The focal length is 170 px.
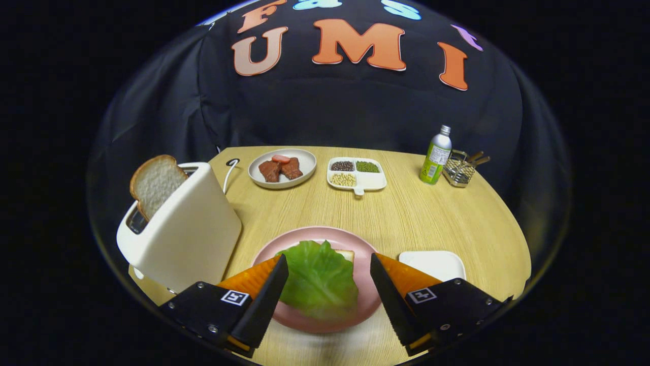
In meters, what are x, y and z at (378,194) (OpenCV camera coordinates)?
(0.125, 0.013, 0.411)

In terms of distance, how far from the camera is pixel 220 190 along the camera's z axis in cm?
22.0

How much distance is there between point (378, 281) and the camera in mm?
114

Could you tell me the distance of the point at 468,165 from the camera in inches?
15.03

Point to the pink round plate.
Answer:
[297,317]

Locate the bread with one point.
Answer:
(346,254)

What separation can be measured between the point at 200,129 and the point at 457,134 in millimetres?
1334

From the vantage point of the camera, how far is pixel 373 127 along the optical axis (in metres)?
0.655

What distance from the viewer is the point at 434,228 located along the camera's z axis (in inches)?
12.11

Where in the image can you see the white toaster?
[185,231]

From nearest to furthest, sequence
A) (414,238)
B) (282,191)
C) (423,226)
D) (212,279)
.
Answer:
(212,279)
(414,238)
(423,226)
(282,191)

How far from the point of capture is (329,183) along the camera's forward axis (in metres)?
0.417

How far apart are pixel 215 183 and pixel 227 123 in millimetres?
828

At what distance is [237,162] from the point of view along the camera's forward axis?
536 mm

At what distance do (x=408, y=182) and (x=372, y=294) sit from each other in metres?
0.381

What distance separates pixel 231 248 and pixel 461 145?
977 millimetres

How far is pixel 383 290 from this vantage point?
0.097 m

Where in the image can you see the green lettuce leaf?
(319,279)

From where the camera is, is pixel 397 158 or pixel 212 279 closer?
pixel 212 279

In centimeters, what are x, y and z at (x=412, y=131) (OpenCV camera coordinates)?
(36.7, -29.6, 62.8)

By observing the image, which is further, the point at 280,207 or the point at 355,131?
the point at 355,131
